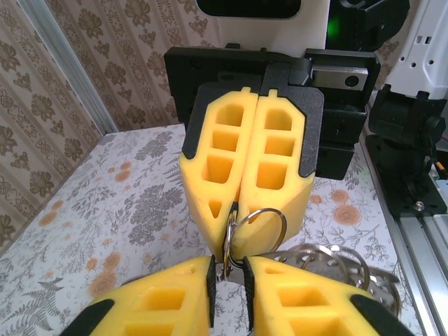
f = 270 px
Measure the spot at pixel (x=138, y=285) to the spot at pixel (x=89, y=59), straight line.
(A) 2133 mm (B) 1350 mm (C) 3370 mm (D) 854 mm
D
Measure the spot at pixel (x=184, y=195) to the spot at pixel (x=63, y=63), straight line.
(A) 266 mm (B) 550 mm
B
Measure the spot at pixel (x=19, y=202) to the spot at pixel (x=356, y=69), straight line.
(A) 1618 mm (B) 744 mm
B
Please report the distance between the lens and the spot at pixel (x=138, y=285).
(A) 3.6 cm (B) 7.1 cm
B
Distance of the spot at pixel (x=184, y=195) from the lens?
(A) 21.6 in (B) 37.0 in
A
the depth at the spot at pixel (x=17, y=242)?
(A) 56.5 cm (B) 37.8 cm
A
